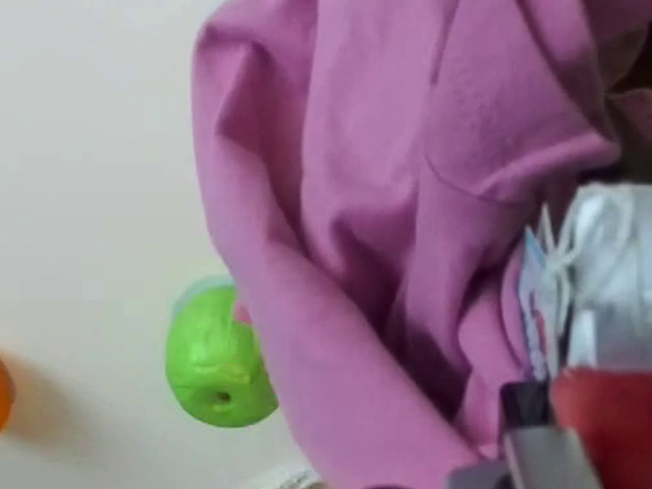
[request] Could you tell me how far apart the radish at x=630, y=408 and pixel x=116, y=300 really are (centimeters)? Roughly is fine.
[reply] Best guess: 50 centimeters.
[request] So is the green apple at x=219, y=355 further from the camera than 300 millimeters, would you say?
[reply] Yes
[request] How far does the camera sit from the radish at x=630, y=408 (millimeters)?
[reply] I'd estimate 133 millimeters.
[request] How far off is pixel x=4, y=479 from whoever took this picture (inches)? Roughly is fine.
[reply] Its depth is about 28 inches.
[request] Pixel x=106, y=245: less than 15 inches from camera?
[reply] No
